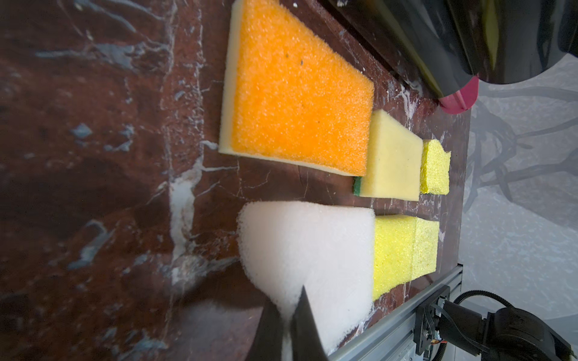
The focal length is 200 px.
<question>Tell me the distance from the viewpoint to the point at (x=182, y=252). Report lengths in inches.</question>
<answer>3.7 in</answer>
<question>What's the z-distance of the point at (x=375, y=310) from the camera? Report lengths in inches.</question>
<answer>9.1 in</answer>
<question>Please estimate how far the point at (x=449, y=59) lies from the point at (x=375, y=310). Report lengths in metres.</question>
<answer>0.253 m</answer>
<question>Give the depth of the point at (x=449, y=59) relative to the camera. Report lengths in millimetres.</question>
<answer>187 mm</answer>
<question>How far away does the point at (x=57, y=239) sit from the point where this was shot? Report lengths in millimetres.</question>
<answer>67 mm</answer>
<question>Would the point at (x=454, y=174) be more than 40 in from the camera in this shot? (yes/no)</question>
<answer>no</answer>
